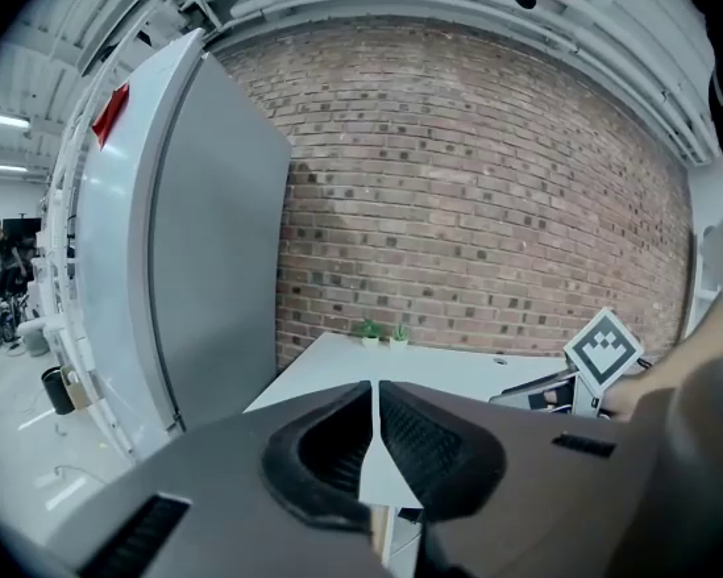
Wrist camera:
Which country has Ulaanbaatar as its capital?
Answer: Mongolia
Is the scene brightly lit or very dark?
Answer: Brightly lit
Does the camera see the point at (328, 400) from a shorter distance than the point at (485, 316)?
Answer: Yes
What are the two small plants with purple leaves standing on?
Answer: The small plants have green leaves, not purple, and they stand on a white surface.
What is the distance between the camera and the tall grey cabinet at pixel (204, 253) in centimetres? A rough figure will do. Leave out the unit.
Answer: 40
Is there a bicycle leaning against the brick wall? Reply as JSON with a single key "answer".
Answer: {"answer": "no"}
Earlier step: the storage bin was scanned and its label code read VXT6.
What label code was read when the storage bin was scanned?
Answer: VXT6
